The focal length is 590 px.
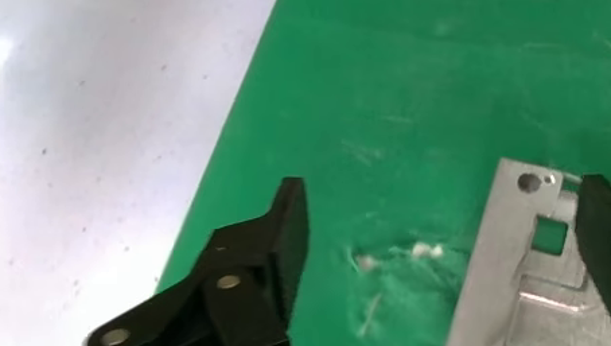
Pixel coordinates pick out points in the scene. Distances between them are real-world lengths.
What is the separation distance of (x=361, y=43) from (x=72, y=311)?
258 millimetres

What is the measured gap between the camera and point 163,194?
0.406 meters

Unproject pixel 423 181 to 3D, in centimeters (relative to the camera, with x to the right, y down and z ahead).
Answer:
(4.8, 0.3, 23.3)

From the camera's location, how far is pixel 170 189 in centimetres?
40.6

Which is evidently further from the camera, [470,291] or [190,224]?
[190,224]

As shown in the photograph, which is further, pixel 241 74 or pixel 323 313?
pixel 241 74

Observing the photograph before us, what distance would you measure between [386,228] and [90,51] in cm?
33.5

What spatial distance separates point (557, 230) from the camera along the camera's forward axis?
0.204 meters

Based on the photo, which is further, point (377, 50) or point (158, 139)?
point (158, 139)

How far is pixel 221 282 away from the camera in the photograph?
0.393ft

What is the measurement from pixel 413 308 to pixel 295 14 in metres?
0.154

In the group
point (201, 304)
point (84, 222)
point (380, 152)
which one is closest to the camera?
point (201, 304)

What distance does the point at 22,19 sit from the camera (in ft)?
1.691

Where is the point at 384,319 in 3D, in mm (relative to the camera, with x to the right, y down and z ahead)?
(29, 54, 214)

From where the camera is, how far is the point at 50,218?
43.0 centimetres

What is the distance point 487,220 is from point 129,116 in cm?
30.5

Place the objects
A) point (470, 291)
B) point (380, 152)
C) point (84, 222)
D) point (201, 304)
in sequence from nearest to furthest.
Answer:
point (201, 304) < point (470, 291) < point (380, 152) < point (84, 222)

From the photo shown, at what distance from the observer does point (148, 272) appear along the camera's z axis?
38.8 cm

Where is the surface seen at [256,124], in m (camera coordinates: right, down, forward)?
(-0.021, -0.022, 0.268)

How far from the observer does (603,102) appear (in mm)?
223

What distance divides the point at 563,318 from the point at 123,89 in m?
0.358

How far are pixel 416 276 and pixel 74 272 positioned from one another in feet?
0.882

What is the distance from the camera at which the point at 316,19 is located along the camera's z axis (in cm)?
28.3
